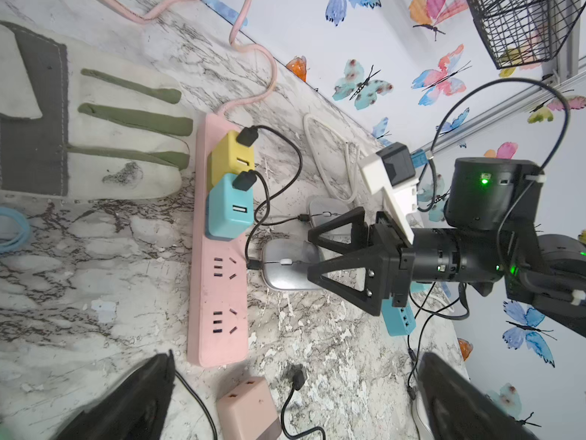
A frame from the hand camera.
From the gripper's fingertips, what is the position of the pink power strip, in inches? Axes: x right, y down, z forward.
Answer: [-2.4, -0.1, 4.7]
